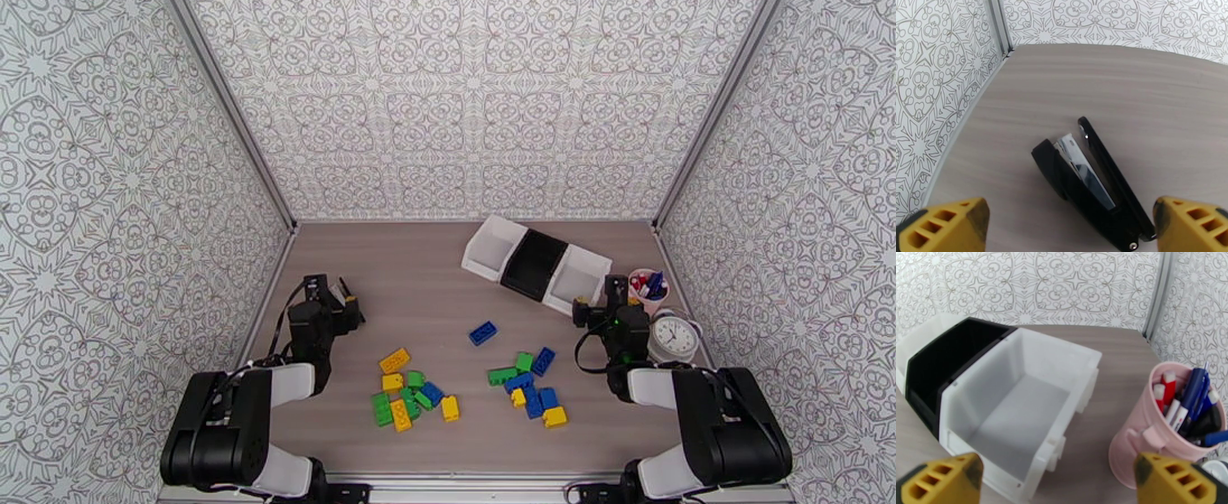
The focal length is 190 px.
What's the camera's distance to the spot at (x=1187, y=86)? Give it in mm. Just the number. 272
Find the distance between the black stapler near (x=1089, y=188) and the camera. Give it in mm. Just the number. 167
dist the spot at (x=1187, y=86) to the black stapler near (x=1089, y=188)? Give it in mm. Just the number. 254
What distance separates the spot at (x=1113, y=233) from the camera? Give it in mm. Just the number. 134
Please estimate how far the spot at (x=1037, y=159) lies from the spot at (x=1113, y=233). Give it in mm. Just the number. 104
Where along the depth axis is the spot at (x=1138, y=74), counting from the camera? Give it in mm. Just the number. 303
